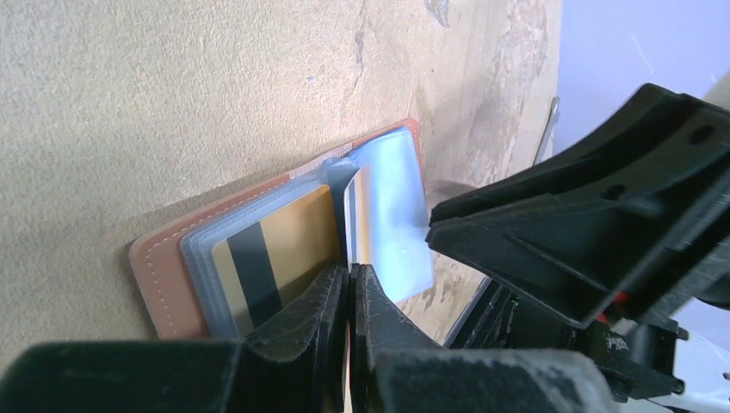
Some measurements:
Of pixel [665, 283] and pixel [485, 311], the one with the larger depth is pixel [485, 311].
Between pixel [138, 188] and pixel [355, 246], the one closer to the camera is pixel [138, 188].
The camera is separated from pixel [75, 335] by 94 millimetres.
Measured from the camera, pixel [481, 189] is 191 millimetres away.
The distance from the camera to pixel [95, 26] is 87 millimetres.
